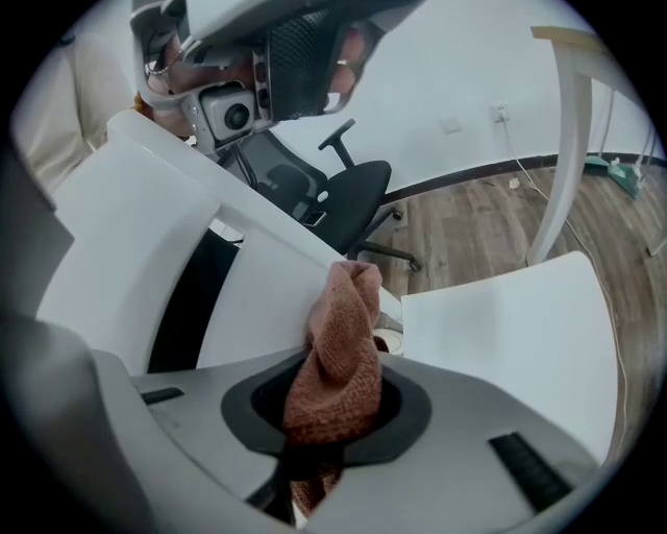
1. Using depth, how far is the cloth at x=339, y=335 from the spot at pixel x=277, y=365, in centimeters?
The distance is about 3.7 cm.
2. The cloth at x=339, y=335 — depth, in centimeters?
Close to 8.5 cm.
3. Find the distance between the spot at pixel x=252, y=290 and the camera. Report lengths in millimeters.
I'd say 98 mm.
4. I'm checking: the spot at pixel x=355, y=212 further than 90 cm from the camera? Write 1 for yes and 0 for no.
0
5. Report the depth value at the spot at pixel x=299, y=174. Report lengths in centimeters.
I'd say 83.5 cm.
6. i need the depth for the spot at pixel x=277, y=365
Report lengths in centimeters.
7.5 cm.
